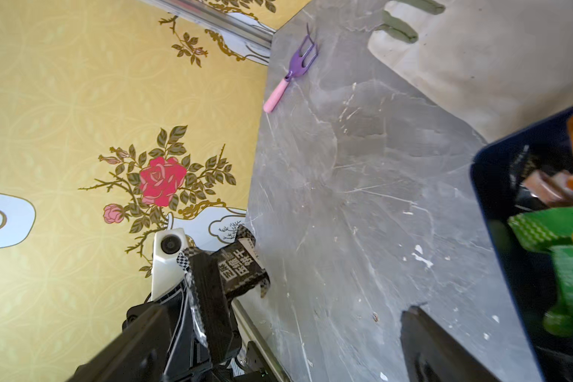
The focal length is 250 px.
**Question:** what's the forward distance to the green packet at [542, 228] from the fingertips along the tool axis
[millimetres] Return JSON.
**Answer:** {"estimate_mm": 83}

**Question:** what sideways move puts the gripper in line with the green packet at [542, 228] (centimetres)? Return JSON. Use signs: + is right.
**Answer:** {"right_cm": 18.6}

